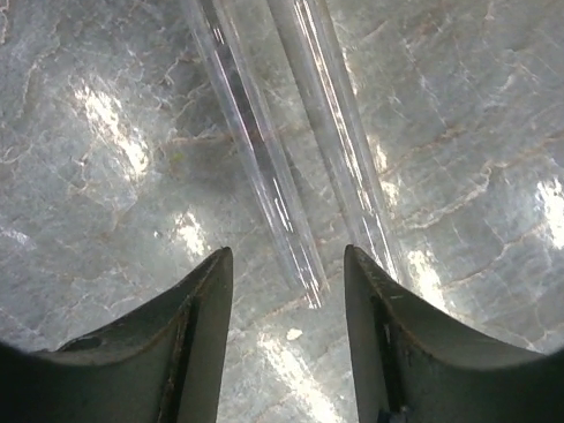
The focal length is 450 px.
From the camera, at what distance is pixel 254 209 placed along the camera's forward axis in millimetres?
176

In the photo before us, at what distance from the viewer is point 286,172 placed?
170mm

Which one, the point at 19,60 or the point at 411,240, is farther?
the point at 411,240

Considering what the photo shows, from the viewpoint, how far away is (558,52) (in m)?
0.163

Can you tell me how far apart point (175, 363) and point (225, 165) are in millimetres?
99

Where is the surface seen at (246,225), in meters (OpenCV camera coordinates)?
(-0.014, 0.005, 0.178)

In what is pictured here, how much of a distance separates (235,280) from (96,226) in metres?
0.059

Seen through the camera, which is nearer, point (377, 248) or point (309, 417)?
point (377, 248)

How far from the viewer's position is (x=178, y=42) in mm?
144

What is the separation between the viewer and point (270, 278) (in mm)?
191

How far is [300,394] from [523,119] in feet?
0.533

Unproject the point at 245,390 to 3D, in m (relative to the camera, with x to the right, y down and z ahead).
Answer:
(-0.018, 0.086, 0.220)

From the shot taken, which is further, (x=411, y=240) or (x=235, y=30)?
(x=411, y=240)

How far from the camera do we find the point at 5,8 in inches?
5.26

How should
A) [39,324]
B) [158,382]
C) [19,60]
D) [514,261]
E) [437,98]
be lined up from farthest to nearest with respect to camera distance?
[514,261]
[39,324]
[437,98]
[19,60]
[158,382]

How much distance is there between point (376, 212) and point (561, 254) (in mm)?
98

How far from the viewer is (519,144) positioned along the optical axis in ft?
0.587

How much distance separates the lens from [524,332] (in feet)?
0.754

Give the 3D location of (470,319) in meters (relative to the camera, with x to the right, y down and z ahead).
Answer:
(0.092, 0.053, 0.220)

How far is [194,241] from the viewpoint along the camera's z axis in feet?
0.585

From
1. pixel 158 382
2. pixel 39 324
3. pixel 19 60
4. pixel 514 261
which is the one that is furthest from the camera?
pixel 514 261

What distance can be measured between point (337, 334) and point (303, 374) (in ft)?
0.090

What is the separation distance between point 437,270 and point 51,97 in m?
0.168
